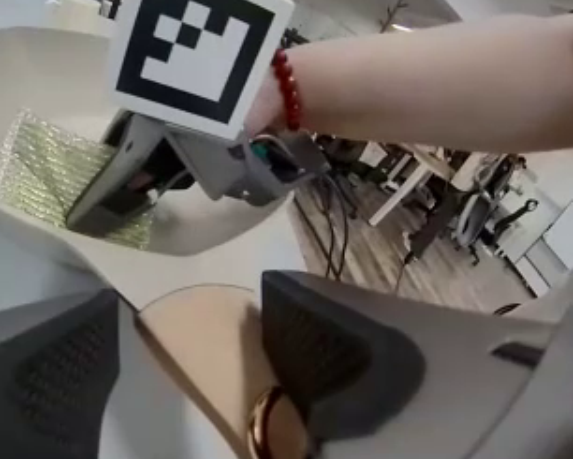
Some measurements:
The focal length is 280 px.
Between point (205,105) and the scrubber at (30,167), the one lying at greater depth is the scrubber at (30,167).
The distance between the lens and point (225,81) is 10 centimetres.
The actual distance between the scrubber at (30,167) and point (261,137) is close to 16 centimetres.
